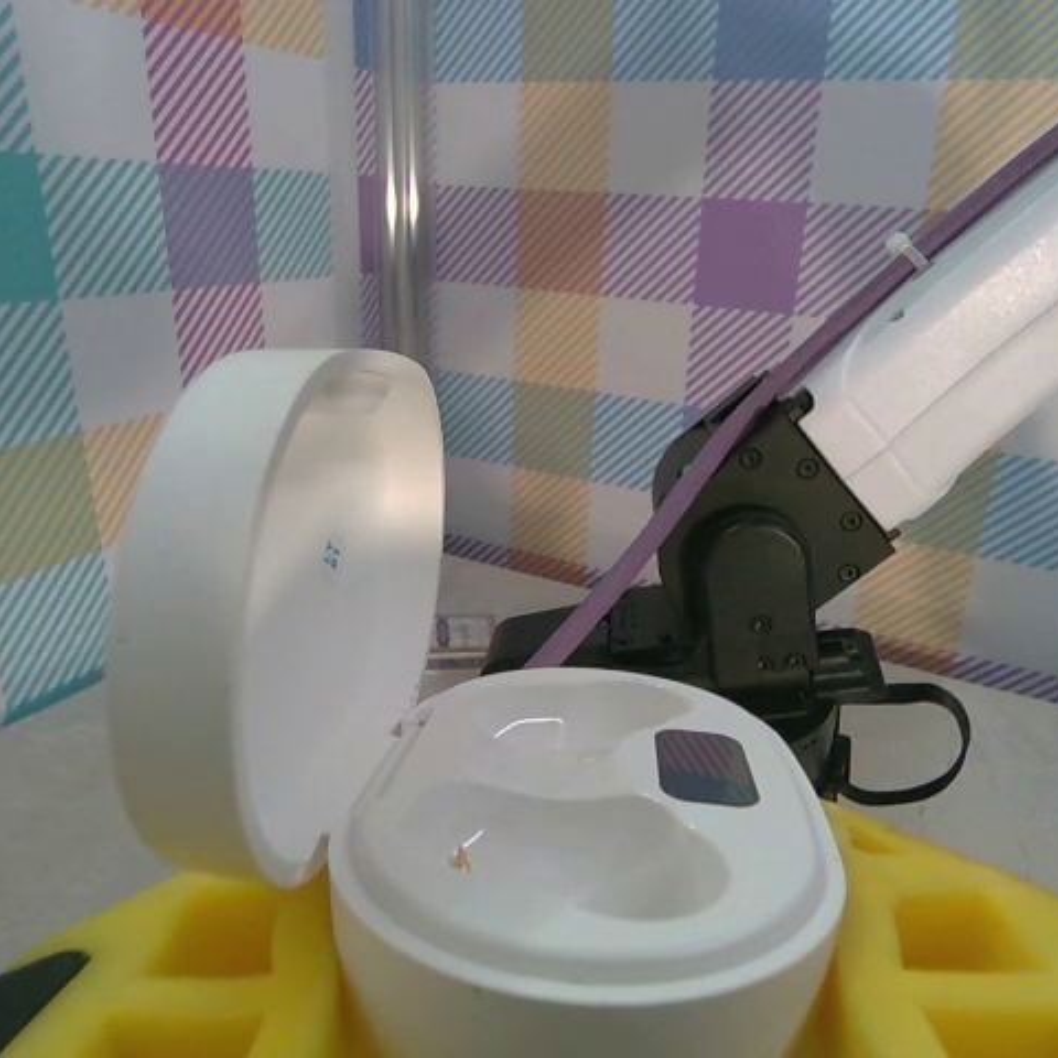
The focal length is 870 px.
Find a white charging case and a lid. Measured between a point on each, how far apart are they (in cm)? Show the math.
White charging case: pixel (583, 860), depth ~ 6.0 cm
Lid: pixel (283, 534), depth ~ 7.1 cm
Offset across the image ~ 3.3 cm
Depth offset = 7.1 - 6.0 = 1.1 cm
Total distance = sqrt(offset across the image**2 + depth offset**2) = sqrt(3.3**2 + 1.1**2) = 3.5 cm
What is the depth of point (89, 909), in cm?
41.2
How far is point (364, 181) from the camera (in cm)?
80.4
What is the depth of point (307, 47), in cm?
70.7
